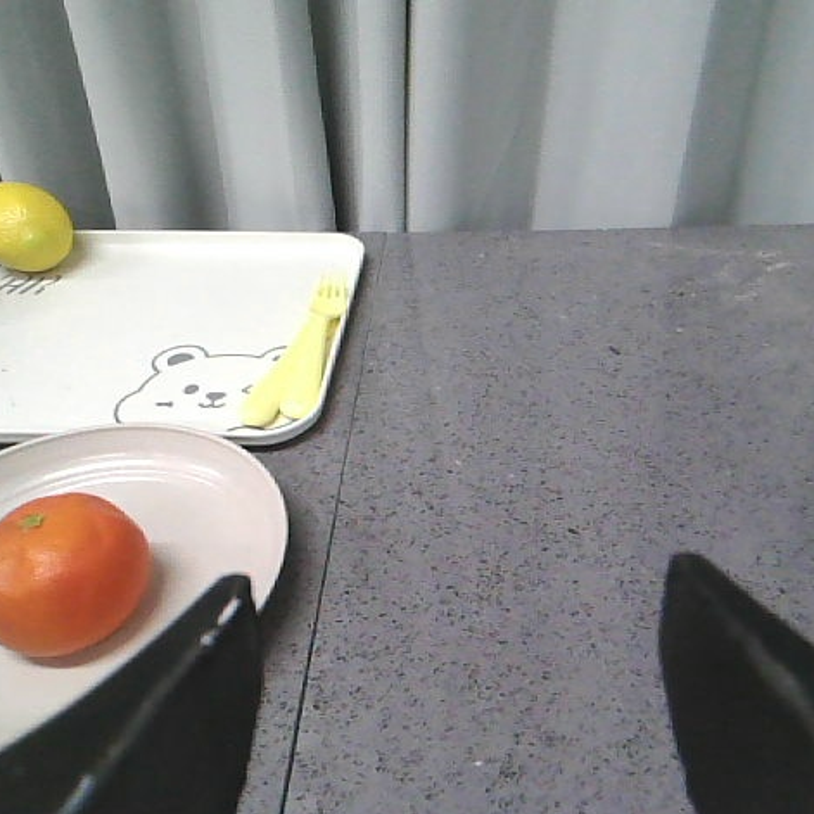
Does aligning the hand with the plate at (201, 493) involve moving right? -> no
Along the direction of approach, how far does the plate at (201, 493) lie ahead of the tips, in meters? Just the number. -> 0.31
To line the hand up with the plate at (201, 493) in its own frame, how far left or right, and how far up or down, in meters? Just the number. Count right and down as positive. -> -0.14, 0.14
